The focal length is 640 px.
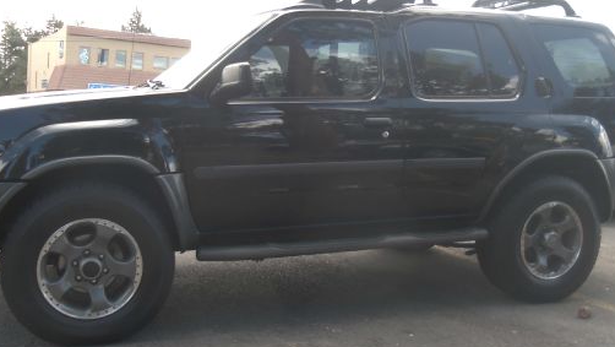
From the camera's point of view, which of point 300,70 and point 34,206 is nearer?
point 34,206

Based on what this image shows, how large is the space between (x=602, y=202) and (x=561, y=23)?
1.40 m

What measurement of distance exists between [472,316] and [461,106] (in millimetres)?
1436

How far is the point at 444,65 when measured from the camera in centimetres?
452

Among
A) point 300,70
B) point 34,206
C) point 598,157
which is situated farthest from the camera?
point 598,157

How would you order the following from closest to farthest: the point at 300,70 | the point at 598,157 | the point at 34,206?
the point at 34,206 → the point at 300,70 → the point at 598,157

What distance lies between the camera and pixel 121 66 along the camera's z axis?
2079 inches

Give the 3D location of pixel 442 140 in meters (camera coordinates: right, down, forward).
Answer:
(0.91, -0.22, 4.38)

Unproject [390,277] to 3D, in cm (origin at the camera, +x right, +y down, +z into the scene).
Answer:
(69, 87, 541)

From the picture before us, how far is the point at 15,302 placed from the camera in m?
3.43

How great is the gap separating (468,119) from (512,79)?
556 millimetres

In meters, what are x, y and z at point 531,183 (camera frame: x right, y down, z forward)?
(1.61, 0.07, 4.74)

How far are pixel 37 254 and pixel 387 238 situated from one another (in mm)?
2168

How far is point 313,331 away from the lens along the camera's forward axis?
4024mm

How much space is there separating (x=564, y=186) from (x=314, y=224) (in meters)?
1.95

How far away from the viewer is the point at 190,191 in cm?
377

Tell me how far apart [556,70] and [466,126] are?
967 mm

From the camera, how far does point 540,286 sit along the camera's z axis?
4.73 m

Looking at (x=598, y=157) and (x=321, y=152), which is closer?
(x=321, y=152)

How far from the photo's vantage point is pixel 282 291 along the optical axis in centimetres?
485

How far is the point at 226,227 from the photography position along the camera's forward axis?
393cm

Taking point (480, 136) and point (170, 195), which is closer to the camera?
point (170, 195)

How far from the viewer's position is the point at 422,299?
15.8 feet
